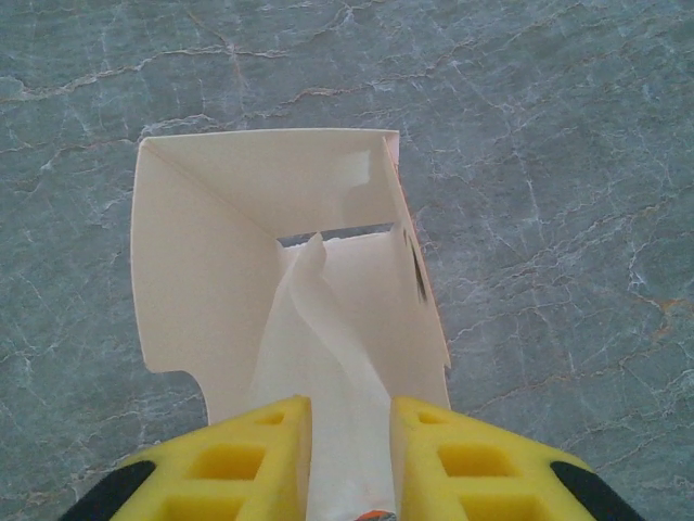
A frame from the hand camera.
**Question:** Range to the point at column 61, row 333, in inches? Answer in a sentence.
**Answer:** The point at column 61, row 333 appears at a camera distance of 7.9 inches.

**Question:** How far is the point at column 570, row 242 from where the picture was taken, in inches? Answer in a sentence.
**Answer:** The point at column 570, row 242 sits 8.7 inches from the camera.

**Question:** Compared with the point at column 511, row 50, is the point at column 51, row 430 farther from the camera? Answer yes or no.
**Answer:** no

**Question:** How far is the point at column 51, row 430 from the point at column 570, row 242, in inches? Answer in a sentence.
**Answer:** As the crow flies, the point at column 51, row 430 to the point at column 570, row 242 is 10.6 inches.

